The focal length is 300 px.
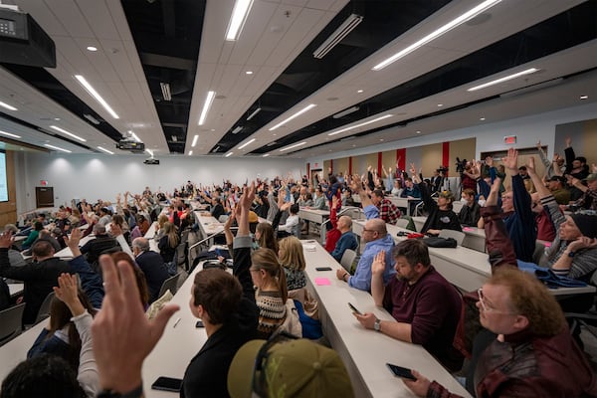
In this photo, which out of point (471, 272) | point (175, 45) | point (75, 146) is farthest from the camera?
point (75, 146)

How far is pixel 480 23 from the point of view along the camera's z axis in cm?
359

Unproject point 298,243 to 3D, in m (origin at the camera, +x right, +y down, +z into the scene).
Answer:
(0.00, 0.42, 2.79)

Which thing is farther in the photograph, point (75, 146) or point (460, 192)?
point (75, 146)

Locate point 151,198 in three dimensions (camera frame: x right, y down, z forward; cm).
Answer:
(-709, -2, 1438)

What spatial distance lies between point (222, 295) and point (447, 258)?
3323mm

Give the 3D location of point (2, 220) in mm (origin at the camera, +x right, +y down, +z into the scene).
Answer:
(-14367, 1038, 14453)

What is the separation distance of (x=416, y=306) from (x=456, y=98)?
259 inches

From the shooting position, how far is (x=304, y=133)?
13.6 meters

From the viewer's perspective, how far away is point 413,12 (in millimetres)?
4293

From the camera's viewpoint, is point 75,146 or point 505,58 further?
point 75,146

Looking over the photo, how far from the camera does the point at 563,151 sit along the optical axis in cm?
818

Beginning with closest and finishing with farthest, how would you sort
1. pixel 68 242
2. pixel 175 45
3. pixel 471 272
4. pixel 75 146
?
pixel 68 242 → pixel 471 272 → pixel 175 45 → pixel 75 146

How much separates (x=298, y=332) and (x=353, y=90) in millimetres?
5480

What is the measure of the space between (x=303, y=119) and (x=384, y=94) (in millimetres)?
2525

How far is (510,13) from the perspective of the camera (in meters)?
3.41

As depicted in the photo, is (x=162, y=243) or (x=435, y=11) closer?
(x=435, y=11)

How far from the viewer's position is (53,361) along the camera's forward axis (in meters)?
1.03

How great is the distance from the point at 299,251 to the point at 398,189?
9.51 m

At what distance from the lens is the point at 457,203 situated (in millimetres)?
9000

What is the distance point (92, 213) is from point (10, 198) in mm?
11788

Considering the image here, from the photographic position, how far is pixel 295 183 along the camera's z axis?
14.5 m

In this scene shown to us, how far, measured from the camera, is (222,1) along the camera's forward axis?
10.1ft
